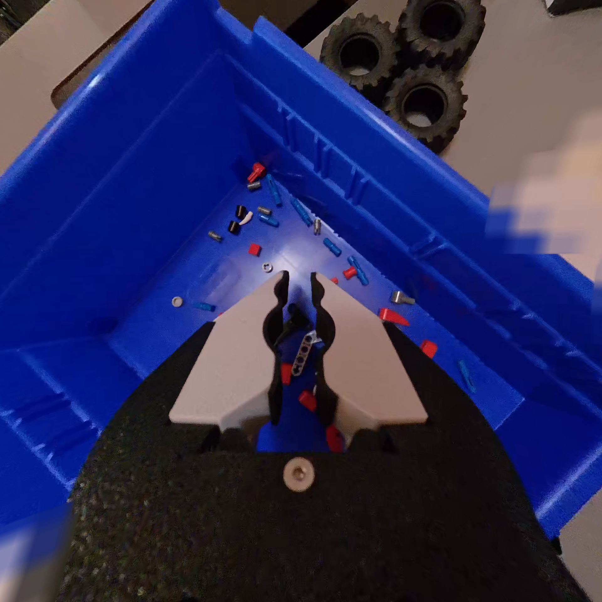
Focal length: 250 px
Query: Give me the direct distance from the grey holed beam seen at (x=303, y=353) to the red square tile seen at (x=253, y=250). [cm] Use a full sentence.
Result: In the real scene, the grey holed beam seen at (x=303, y=353) and the red square tile seen at (x=253, y=250) are separated by 8.4 cm, point to point.
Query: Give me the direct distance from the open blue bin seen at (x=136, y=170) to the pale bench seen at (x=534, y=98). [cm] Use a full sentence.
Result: In the real scene, the open blue bin seen at (x=136, y=170) and the pale bench seen at (x=534, y=98) are separated by 27.3 cm, point to point.
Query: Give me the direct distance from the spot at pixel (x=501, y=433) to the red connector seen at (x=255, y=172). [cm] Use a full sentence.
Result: In the real scene, the spot at pixel (x=501, y=433) and the red connector seen at (x=255, y=172) are separated by 25.3 cm, point to point.
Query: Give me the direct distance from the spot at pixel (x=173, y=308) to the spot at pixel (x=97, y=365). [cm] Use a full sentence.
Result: In the real scene, the spot at pixel (x=173, y=308) and the spot at pixel (x=97, y=365) are separated by 6.2 cm, point to point.
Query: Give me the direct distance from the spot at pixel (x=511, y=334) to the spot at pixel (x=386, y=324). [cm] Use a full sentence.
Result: In the real scene, the spot at pixel (x=511, y=334) and the spot at pixel (x=386, y=324) are separated by 8.4 cm, point to point.
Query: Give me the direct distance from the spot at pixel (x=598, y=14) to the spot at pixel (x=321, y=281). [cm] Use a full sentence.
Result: In the real scene, the spot at pixel (x=598, y=14) and the spot at pixel (x=321, y=281) are separated by 29.1 cm, point to point.
